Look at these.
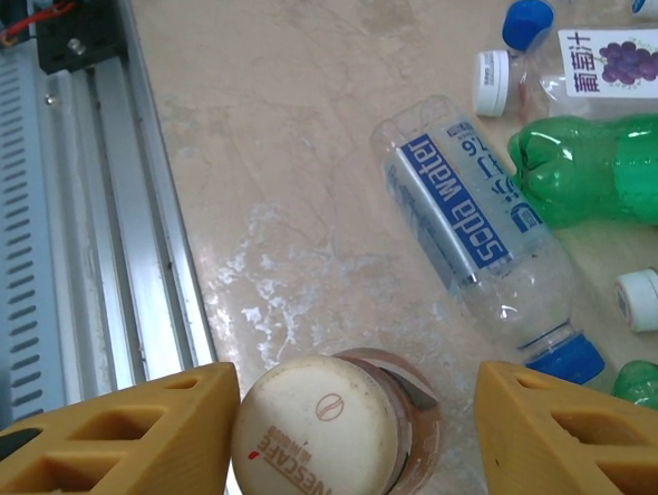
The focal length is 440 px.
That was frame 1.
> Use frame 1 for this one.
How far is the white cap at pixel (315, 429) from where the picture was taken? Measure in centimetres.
Maybe 8.2 centimeters.
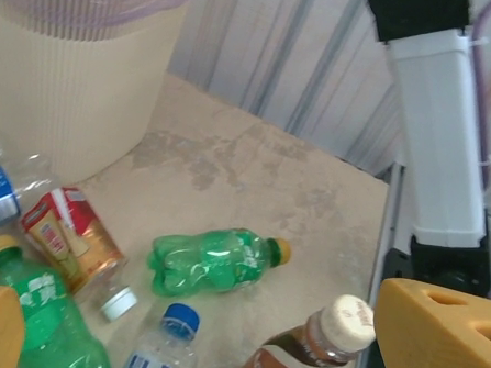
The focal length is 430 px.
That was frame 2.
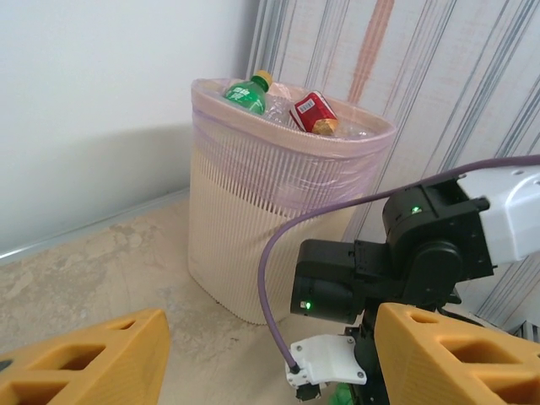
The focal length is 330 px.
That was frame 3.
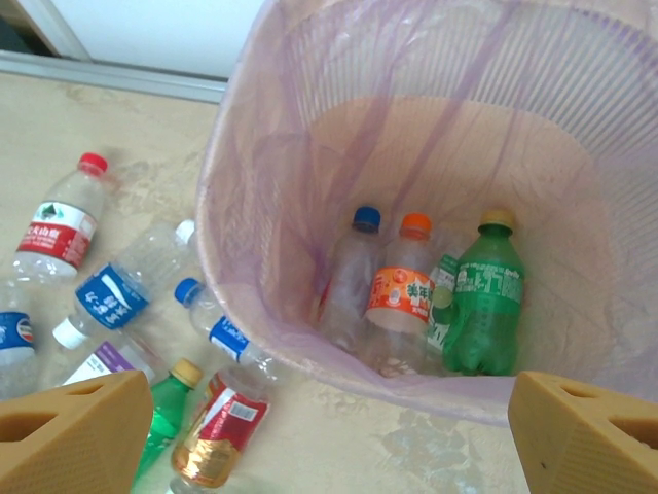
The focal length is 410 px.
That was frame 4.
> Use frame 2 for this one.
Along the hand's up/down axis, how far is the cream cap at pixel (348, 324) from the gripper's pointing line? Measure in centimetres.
That's 14.2 centimeters down, gripper frame.
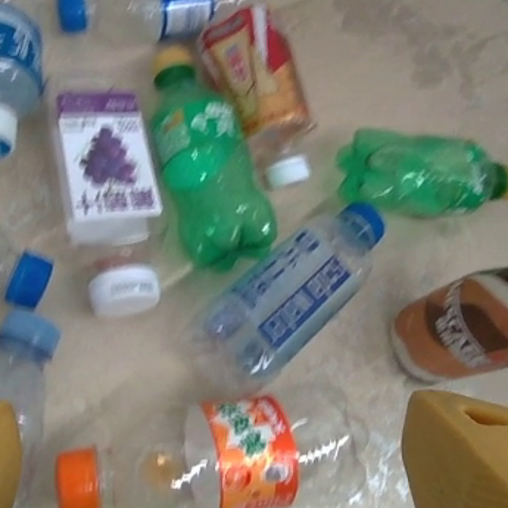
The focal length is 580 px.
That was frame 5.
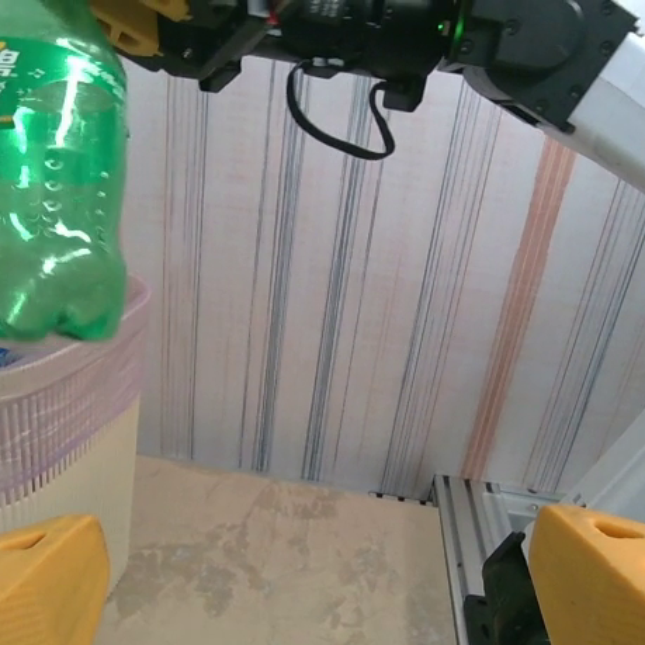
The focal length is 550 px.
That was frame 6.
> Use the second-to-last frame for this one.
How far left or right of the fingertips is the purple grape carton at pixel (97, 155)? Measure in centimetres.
Estimate: 6.7 centimeters to the left.
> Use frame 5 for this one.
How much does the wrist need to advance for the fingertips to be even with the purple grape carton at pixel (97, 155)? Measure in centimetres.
Approximately 26.3 centimeters.
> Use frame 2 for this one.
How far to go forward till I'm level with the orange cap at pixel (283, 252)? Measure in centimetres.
30.1 centimeters more.
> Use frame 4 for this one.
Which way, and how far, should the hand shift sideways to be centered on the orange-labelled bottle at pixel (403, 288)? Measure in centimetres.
Maybe 6.5 centimeters to the right.
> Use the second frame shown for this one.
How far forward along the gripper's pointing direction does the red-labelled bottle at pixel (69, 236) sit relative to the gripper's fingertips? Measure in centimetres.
Roughly 23.9 centimeters.
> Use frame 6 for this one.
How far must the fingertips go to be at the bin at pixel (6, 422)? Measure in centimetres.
Around 30.1 centimeters to the bin at pixel (6, 422).
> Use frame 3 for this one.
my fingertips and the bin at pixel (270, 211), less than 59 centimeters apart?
yes
